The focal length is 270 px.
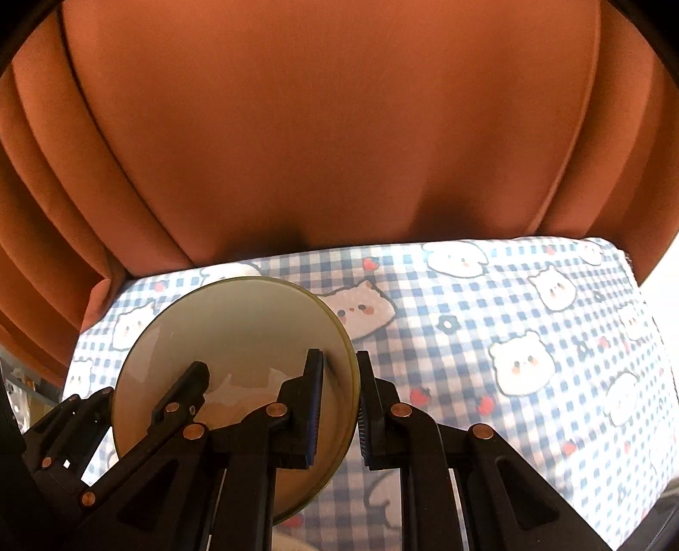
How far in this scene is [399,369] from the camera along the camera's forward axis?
267 millimetres

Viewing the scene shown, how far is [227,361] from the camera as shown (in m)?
0.13

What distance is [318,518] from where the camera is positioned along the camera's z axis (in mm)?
167

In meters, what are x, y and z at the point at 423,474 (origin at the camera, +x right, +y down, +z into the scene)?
(0.020, 0.047, 0.047)

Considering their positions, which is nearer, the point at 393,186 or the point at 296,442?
the point at 296,442

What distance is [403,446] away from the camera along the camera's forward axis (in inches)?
2.47

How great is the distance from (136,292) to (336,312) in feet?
1.13

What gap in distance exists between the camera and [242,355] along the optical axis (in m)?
0.13

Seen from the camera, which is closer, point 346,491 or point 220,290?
point 220,290

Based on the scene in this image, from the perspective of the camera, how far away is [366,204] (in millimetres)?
331

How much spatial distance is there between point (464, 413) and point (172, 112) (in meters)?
0.43

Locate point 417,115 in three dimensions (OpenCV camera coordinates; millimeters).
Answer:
(81, -169, 234)

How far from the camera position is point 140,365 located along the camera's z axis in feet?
0.34

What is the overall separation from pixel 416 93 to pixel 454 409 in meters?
0.32

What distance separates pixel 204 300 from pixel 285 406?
0.08 metres

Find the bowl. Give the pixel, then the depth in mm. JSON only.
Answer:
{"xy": [238, 337], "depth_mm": 128}

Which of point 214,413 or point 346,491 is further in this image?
point 346,491

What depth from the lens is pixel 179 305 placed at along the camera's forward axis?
12.0 cm
